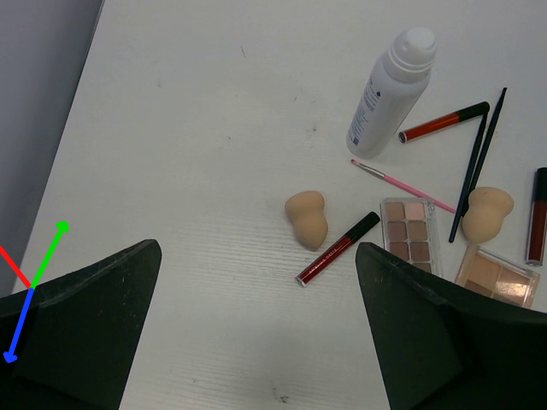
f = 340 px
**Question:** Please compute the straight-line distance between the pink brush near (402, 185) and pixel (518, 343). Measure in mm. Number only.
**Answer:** 317

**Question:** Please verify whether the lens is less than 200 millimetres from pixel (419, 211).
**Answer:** no

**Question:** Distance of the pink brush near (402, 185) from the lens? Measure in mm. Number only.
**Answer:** 350

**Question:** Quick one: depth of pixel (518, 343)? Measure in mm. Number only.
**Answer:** 52

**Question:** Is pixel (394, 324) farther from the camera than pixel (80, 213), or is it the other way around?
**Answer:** pixel (80, 213)

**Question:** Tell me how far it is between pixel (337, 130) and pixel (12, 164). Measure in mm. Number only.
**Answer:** 358

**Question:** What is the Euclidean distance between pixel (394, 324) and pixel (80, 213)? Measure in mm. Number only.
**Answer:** 353

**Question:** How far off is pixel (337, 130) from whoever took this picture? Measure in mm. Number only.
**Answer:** 372

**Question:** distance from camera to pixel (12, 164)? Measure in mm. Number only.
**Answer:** 359

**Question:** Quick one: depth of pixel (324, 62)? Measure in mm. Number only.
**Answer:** 396

